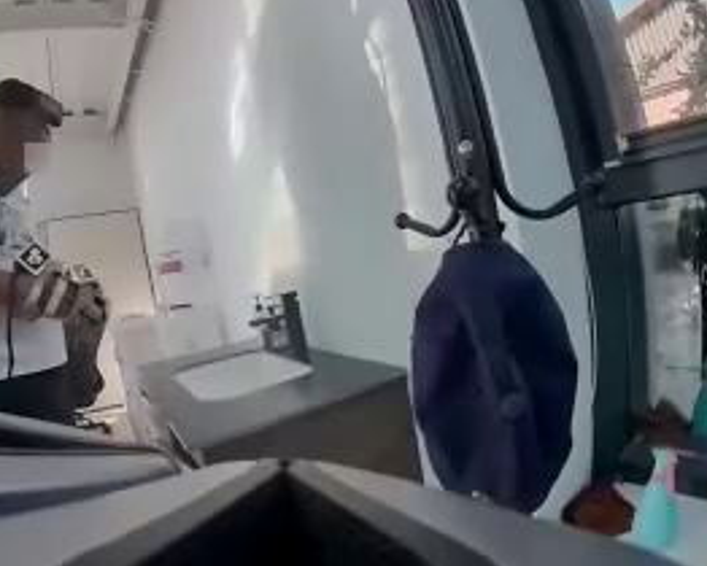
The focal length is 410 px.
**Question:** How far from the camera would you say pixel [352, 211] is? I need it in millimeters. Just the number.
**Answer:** 891

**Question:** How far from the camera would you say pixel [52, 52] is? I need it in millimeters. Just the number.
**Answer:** 2163

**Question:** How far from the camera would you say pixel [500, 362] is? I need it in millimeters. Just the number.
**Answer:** 232

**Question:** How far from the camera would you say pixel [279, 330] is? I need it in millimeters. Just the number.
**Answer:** 1127

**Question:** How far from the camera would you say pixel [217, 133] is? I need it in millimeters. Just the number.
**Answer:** 1431

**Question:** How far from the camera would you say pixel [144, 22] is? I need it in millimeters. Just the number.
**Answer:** 1935

